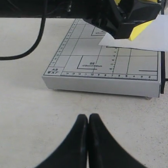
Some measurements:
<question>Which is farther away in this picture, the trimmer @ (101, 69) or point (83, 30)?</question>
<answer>point (83, 30)</answer>
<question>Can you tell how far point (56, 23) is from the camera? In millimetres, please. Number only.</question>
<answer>504</answer>
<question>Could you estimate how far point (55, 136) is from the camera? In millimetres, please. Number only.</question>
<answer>268</answer>
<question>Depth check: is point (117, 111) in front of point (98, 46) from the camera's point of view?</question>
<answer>yes</answer>
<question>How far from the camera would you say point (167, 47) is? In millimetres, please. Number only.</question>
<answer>284</answer>
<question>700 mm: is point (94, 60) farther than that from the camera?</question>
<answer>no</answer>
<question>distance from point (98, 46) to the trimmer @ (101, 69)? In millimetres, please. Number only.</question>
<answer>58</answer>
